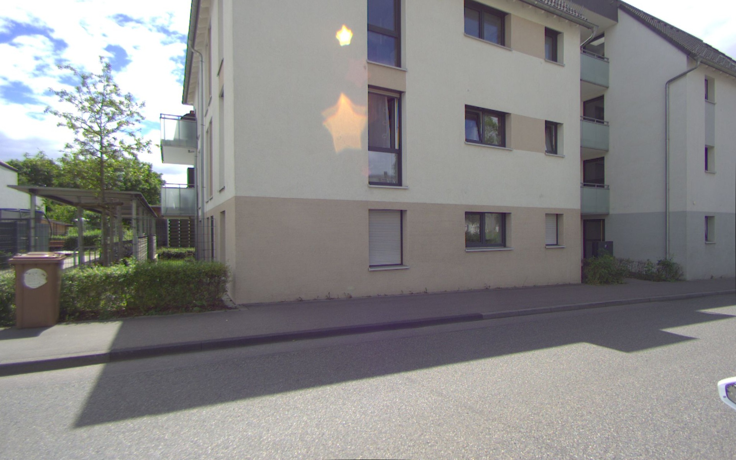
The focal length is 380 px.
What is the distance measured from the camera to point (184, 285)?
6936mm

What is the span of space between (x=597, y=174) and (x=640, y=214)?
4498 millimetres

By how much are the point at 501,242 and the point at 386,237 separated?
3.99m

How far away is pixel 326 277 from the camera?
8442 millimetres

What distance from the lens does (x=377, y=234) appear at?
933 cm

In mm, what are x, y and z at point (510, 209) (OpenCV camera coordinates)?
(4168, -664, 11230)

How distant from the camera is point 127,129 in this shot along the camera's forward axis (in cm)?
828

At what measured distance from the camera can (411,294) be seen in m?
9.01

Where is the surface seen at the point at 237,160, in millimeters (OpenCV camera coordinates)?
(-2645, -1386, 7519)

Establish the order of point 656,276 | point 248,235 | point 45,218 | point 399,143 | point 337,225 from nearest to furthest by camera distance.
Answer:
1. point 248,235
2. point 337,225
3. point 399,143
4. point 656,276
5. point 45,218

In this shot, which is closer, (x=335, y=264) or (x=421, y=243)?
(x=335, y=264)

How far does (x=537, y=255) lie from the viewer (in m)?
11.8

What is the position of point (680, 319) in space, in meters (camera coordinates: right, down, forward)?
(6.12, 1.64, 7.45)

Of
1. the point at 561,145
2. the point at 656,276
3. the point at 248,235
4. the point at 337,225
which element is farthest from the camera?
the point at 656,276

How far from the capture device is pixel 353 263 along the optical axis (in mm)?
8756

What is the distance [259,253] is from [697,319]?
28.6 ft

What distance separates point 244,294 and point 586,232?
1967 cm

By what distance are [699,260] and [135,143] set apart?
20.7m

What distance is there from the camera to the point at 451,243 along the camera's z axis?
400 inches

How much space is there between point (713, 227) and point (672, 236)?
2.96 m

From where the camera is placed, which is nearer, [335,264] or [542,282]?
[335,264]

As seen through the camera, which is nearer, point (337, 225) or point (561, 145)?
point (337, 225)

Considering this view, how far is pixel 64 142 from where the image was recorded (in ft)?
25.3
